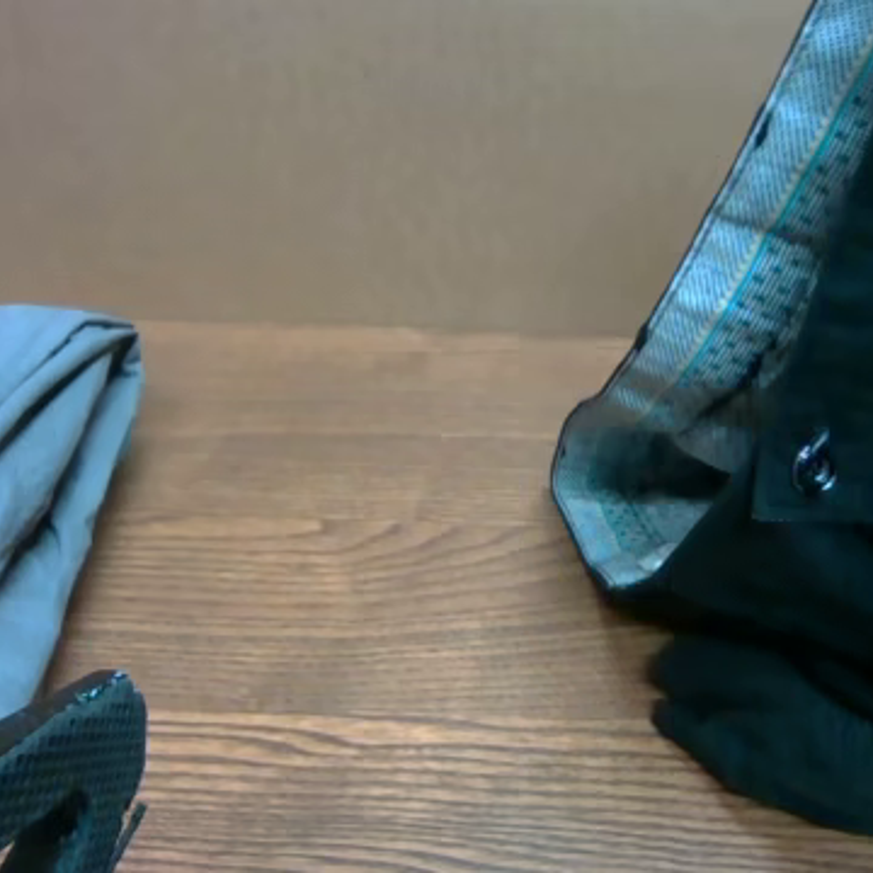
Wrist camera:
Compared with the fingertips, the button sits off to the side by 82 mm right.
Counting only the direction the gripper points, the button is ahead of the jaw tips by 124 mm.
